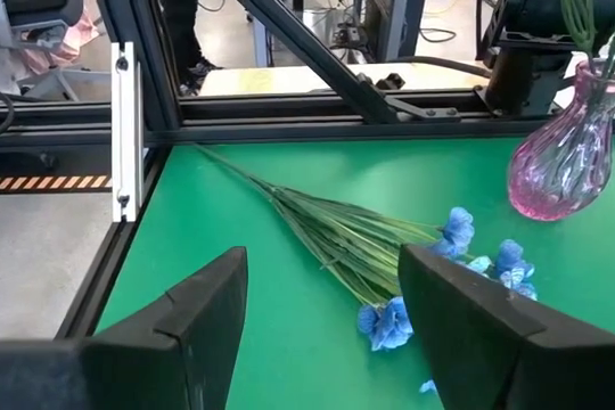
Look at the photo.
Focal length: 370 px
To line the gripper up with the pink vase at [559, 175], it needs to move 0.18 meters to the right.
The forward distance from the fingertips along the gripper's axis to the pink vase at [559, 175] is 0.14 meters.
